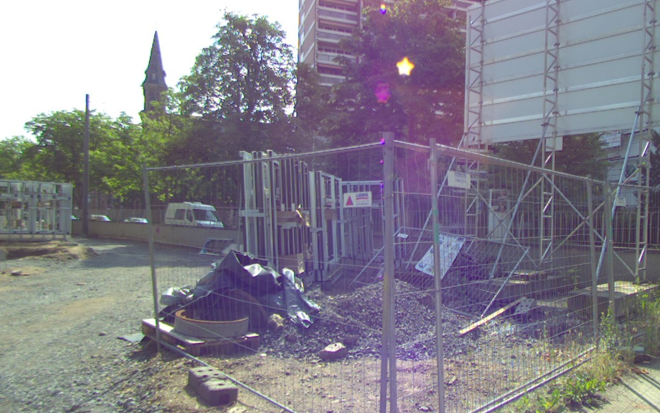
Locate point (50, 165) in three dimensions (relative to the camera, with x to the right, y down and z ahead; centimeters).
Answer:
(-2589, -364, 5012)

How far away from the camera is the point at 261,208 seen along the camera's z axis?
7.82 m

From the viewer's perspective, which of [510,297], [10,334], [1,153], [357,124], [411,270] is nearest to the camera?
[10,334]

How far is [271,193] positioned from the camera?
830 cm

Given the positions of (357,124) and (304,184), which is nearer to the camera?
(304,184)

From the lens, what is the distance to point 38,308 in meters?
8.80

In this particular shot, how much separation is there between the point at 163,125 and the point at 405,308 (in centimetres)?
3436

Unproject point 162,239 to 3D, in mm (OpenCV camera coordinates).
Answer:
(-8775, 1679, 27636)

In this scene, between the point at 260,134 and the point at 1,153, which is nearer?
the point at 260,134

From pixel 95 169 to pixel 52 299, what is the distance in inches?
1373

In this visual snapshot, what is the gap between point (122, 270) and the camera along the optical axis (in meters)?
14.6

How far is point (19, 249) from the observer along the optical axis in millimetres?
19462

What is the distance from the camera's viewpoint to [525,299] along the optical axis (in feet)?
27.1

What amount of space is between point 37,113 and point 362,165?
107ft

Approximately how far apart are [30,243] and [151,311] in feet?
57.7

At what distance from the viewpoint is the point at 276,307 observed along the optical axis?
619cm

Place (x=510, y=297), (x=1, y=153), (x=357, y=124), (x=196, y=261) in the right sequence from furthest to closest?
(x=1, y=153) → (x=357, y=124) → (x=196, y=261) → (x=510, y=297)

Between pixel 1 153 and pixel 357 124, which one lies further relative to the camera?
pixel 1 153

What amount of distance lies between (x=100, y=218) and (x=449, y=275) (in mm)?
31264

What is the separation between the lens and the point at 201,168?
13.7ft

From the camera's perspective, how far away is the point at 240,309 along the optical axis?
5.86 meters

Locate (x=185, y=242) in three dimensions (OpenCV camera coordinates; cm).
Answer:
(-701, 170, 2553)

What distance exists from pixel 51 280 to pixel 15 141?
253ft
